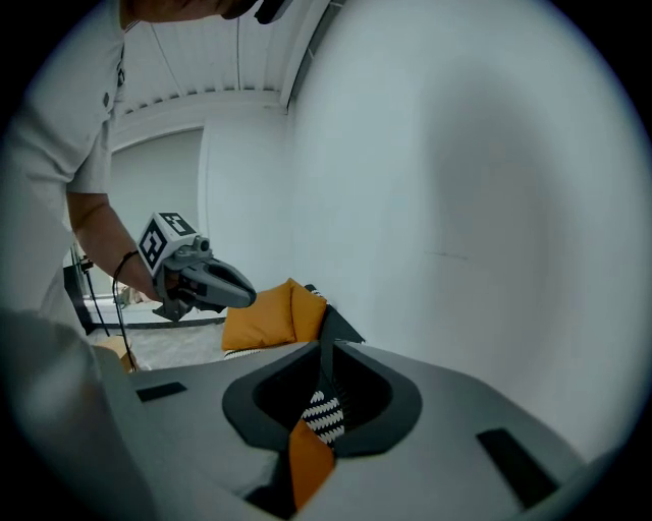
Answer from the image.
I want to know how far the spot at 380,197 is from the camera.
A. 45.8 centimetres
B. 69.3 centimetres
A

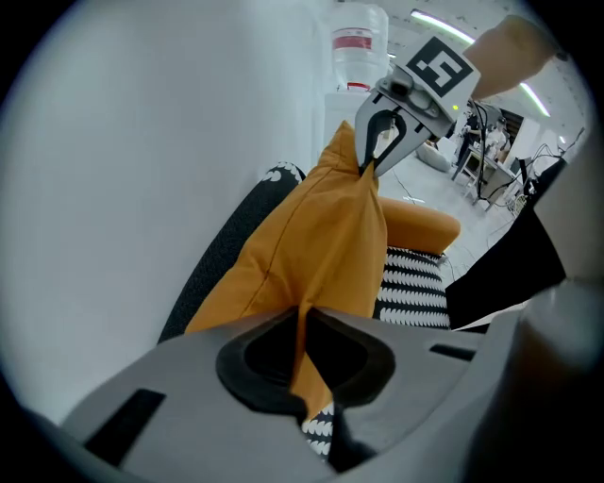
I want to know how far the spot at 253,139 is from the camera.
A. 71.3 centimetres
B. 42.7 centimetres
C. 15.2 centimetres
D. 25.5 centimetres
D

